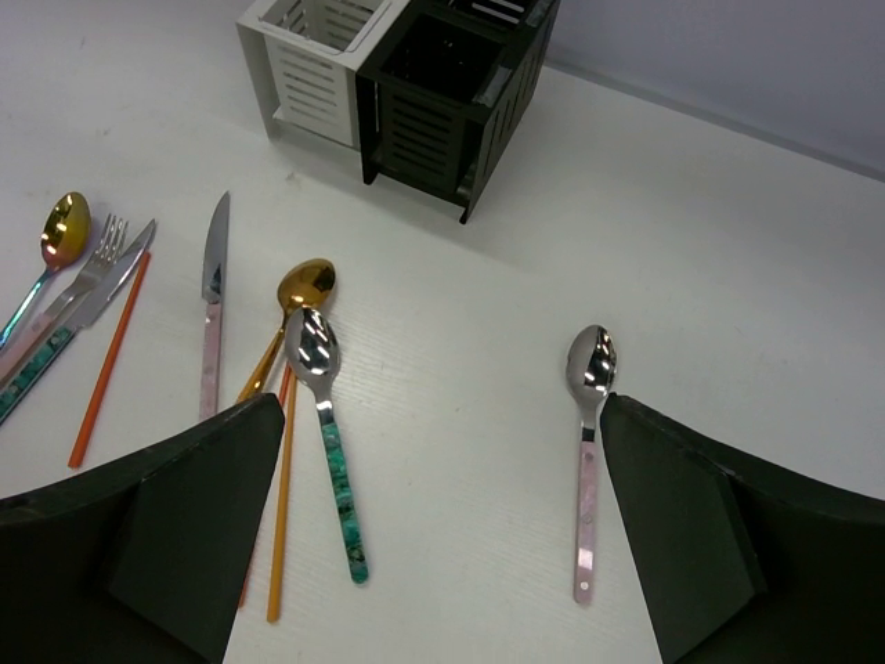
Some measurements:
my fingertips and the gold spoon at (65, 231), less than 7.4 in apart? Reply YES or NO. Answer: NO
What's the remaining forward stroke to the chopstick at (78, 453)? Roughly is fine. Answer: about 4 in
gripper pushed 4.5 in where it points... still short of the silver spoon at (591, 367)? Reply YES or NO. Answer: YES
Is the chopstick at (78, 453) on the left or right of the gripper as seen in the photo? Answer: left
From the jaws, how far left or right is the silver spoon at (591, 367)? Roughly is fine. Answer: 5 in right
